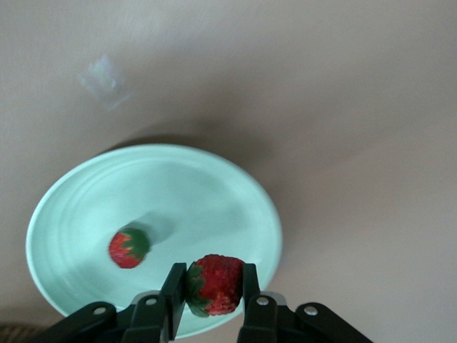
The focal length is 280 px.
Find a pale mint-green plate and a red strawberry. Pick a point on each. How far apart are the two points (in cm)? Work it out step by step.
Pale mint-green plate: at (178, 186), depth ≈ 22.9 cm
Red strawberry: at (218, 282), depth ≈ 14.6 cm
Difference in the image plane ≈ 5.9 cm
Depth difference = 22.9 - 14.6 = 8.3 cm
Straight-line distance = sqrt(difference in the image plane^2 + depth difference^2) = sqrt(5.9^2 + 8.3^2) = 10.2 cm
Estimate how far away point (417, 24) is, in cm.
21.1
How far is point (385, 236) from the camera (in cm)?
29.5
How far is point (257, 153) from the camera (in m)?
0.235
